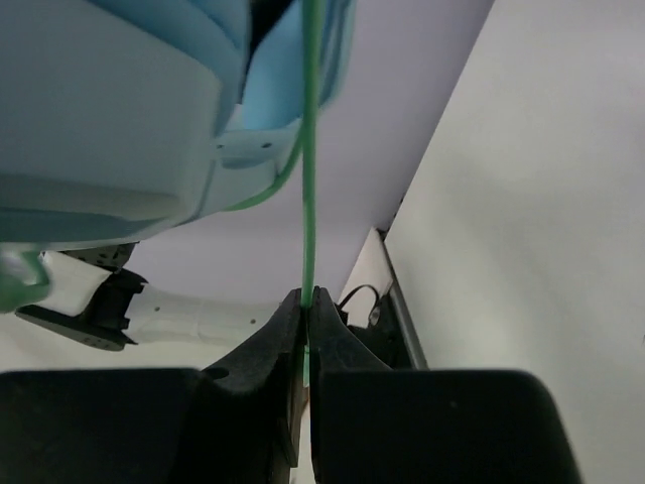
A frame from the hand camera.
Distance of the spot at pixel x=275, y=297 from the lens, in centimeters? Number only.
84.0
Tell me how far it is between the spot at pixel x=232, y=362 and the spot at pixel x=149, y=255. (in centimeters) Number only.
77.7
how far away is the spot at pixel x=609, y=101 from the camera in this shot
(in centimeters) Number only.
26.5
